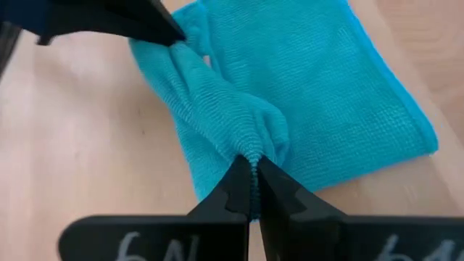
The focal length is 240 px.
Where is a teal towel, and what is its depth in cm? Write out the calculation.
Pixel: (312, 95)
Opposite edges: (175, 122), (379, 55)
Size in the image = sqrt((379 - 175)**2 + (122 - 55)**2) = 215 px
Actual size ~ 12.3 cm
Depth = focal length * actual size / size in the image = 240 * 12.3 / 215 = 13.7 cm
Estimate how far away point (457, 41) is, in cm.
11.6
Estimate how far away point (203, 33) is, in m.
0.165
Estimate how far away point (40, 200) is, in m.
0.184
